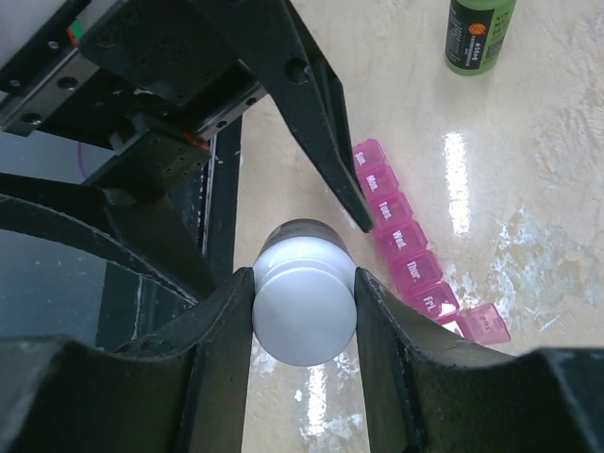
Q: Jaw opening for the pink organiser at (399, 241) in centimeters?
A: 2.6
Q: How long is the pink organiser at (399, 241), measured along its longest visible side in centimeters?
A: 3.9
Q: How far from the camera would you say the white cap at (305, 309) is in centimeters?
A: 13.3
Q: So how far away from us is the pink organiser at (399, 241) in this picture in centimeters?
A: 31.4
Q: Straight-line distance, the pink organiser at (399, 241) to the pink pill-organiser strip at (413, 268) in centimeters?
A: 2.6
